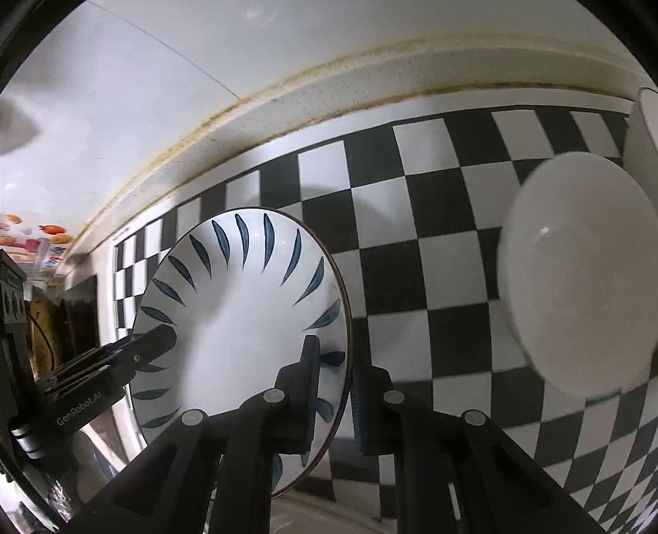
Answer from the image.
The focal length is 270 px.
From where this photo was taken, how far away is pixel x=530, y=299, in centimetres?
That's 11.7 centimetres.
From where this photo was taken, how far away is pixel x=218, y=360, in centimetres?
That's 16.4 centimetres.
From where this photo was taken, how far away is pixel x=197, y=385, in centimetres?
That's 16.2 centimetres.
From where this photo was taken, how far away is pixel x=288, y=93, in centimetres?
That's 15.6 centimetres.
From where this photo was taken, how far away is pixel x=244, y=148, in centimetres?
That's 20.3 centimetres.
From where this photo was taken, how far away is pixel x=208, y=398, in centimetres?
That's 15.9 centimetres.
